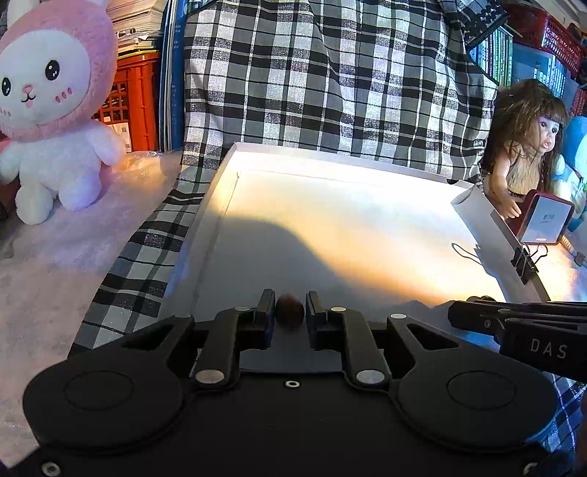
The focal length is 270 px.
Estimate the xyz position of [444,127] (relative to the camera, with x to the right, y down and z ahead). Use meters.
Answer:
(0.192, -0.130, 0.289)

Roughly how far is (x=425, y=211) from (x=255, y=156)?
0.636 feet

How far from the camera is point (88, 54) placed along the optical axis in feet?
0.50

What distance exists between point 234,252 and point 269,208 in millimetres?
61

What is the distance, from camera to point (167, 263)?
187 mm

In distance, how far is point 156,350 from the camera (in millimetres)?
65

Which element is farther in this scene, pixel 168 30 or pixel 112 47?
pixel 168 30

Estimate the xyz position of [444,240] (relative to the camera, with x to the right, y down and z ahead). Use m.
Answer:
(0.156, 0.010, 0.250)

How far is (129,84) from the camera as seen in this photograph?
0.26 m

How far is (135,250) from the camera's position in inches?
7.50

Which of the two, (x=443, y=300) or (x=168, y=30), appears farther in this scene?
(x=168, y=30)

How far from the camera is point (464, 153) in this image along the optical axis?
30.0 centimetres

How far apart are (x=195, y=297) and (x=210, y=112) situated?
19.9cm

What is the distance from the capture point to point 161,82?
0.28 meters

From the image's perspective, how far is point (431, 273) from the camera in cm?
21.3

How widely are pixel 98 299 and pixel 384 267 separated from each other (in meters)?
0.22

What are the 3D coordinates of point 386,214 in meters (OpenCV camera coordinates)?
(0.096, -0.017, 0.266)

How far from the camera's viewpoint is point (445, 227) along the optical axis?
10.47 inches

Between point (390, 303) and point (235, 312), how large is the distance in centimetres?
13.0

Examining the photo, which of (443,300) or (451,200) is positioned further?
(451,200)

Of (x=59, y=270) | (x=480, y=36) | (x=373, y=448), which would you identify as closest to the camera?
(x=373, y=448)

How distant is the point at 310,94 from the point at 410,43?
0.15 metres

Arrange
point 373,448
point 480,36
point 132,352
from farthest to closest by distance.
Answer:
point 480,36, point 132,352, point 373,448
